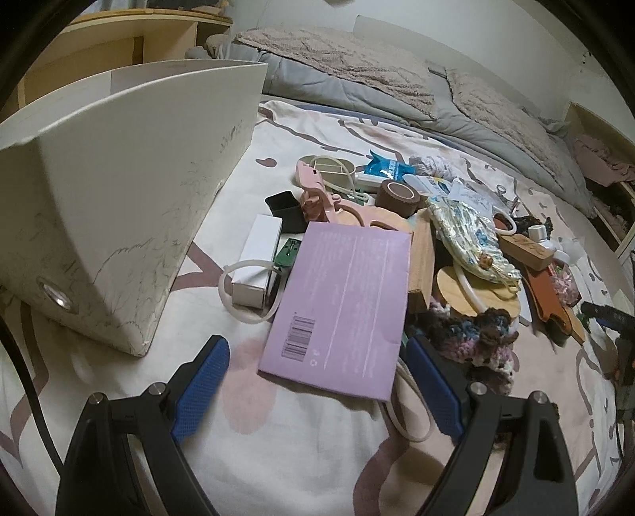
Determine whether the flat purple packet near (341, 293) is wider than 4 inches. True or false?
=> false
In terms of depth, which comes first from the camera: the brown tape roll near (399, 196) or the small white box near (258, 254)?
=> the small white box
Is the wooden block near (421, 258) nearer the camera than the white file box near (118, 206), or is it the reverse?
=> the white file box
